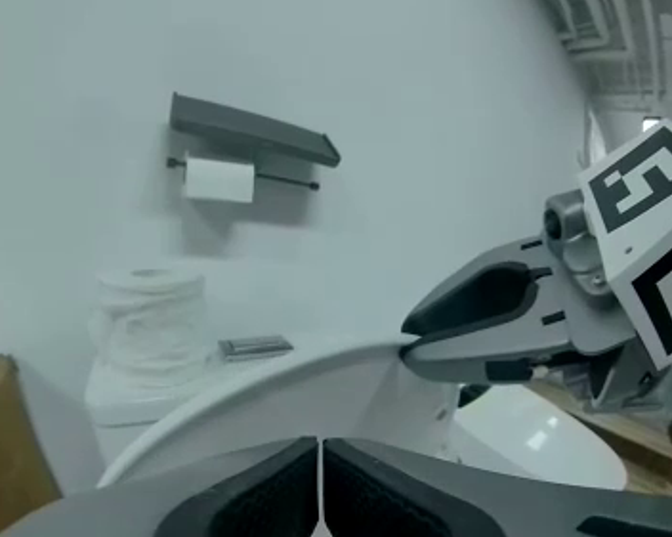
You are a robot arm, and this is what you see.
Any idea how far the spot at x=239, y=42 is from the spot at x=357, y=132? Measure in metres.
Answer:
0.300 m.
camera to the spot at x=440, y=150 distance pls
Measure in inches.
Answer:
31.1 in.
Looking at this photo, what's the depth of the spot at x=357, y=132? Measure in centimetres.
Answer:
61.7 cm.
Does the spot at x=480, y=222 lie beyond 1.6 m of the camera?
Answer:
No.
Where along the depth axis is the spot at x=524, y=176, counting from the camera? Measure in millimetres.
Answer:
1169 mm.
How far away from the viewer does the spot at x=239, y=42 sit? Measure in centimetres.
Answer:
43.4 cm.
